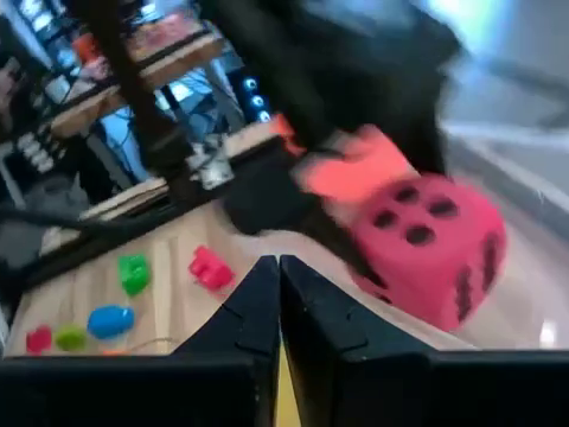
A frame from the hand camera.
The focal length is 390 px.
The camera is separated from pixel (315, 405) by 7.4 cm.
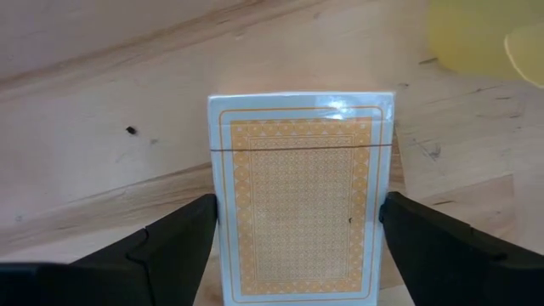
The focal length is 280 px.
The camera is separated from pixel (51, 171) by 12.0 cm.
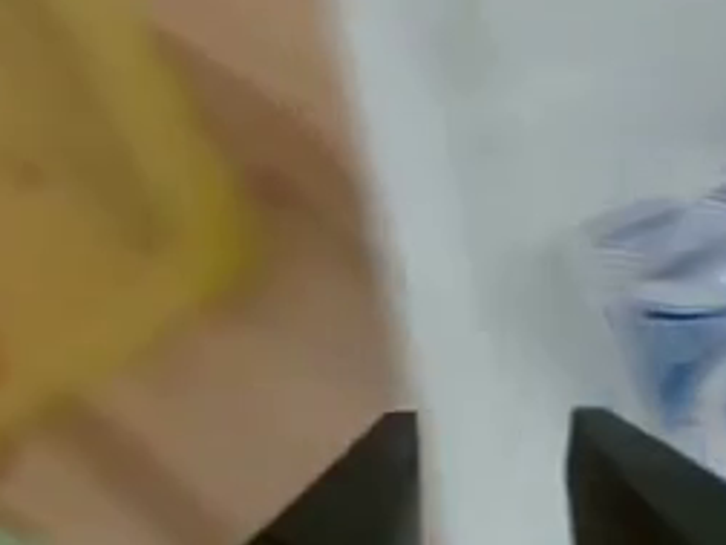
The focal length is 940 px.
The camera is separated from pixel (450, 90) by 26.4 cm.
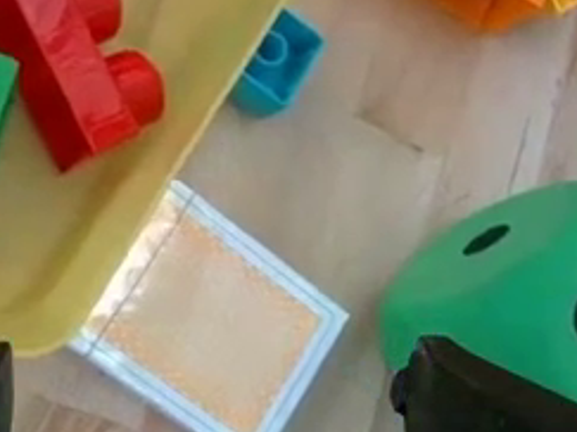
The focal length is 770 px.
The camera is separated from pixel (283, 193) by 29.8 cm.
